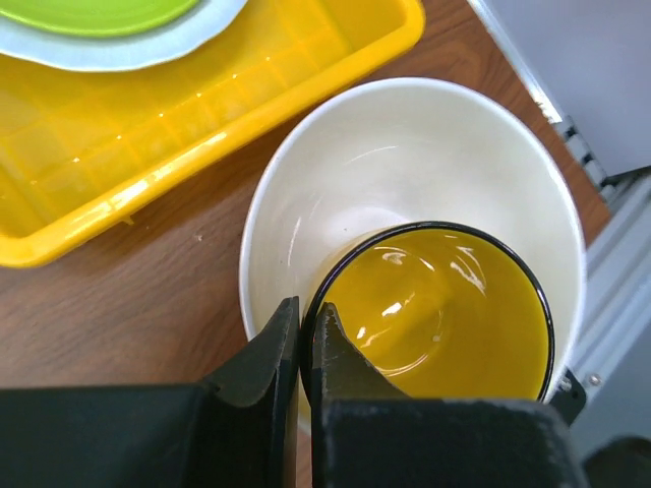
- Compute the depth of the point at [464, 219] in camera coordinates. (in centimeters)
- Looks like 24.8 cm.
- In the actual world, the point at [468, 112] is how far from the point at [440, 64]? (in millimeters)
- The distance is about 114 mm.
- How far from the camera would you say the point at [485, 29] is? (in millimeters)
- The camera is 316 mm from the point at [485, 29].
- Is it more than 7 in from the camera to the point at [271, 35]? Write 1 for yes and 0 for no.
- 1
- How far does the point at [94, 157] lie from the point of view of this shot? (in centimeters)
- I'd say 21.9 cm.
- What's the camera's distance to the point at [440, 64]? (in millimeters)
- Somewhere near 300 mm.
